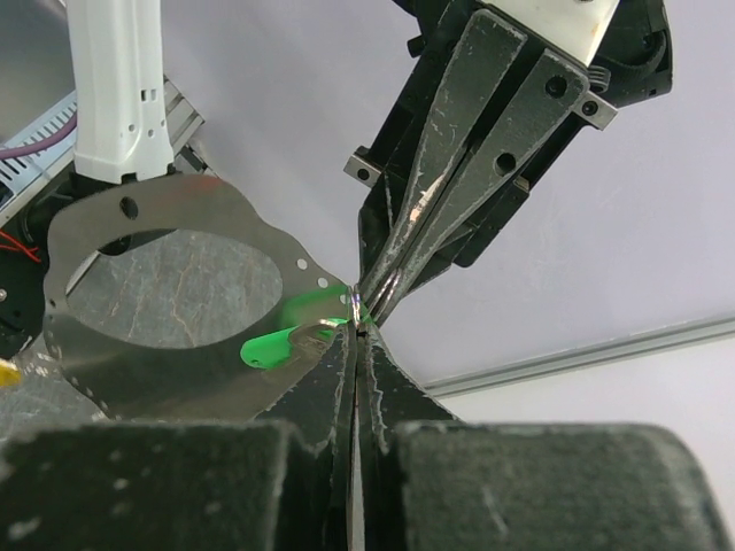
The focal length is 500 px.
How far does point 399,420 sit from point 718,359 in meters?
0.956

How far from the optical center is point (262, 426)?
3.4 centimetres

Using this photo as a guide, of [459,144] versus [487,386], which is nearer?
[459,144]

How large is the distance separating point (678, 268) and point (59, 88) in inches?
34.87

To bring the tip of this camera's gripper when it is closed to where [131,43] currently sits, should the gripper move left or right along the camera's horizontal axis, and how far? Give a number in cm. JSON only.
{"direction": "left", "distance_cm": 16.8}

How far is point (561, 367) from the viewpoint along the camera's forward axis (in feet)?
3.150

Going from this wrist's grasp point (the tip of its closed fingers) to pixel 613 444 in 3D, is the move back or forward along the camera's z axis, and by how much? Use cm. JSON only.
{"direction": "back", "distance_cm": 11.7}

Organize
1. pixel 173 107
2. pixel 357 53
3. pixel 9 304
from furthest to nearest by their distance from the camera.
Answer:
pixel 173 107 > pixel 357 53 > pixel 9 304

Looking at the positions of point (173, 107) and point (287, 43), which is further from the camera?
point (173, 107)

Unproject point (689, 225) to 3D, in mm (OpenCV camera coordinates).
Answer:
(474, -73, 730)

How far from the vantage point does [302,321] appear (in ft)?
0.531

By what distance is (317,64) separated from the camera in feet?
2.100

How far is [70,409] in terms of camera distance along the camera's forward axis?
1.451 feet

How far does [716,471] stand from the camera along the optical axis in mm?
728

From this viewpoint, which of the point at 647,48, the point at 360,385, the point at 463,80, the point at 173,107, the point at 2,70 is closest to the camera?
the point at 360,385

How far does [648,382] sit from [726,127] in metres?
0.446

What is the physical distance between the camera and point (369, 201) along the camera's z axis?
0.764 feet

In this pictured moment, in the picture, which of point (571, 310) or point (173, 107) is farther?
point (571, 310)

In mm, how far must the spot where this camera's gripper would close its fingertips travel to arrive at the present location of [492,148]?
91

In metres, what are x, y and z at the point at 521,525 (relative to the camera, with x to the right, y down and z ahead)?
(0.009, 0.015, 0.030)

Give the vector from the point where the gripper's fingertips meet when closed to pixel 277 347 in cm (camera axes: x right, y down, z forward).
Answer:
(-2.7, 0.6, 1.4)

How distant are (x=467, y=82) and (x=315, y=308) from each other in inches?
4.00

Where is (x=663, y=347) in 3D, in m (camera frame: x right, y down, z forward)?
(0.526, 0.128, 0.883)

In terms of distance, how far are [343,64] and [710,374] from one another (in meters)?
0.761

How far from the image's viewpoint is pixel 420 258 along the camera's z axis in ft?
0.600

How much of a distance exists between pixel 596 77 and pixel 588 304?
2.275ft

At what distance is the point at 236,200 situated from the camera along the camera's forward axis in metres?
0.159
